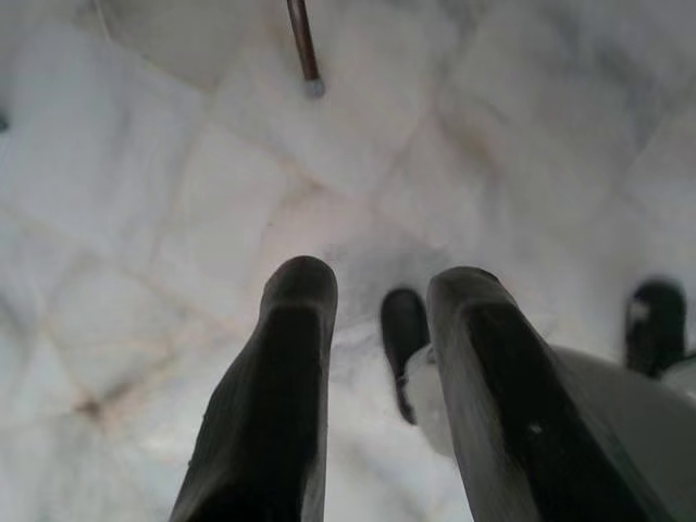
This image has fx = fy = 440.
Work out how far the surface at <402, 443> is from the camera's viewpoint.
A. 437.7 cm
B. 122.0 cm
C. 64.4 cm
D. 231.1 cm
C. 64.4 cm
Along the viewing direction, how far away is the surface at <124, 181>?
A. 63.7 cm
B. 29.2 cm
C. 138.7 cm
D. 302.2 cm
A. 63.7 cm
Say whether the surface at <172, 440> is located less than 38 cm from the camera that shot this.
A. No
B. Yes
A. No
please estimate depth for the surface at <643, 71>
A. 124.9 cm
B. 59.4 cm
B. 59.4 cm
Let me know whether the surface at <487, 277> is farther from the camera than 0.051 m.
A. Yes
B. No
A. Yes
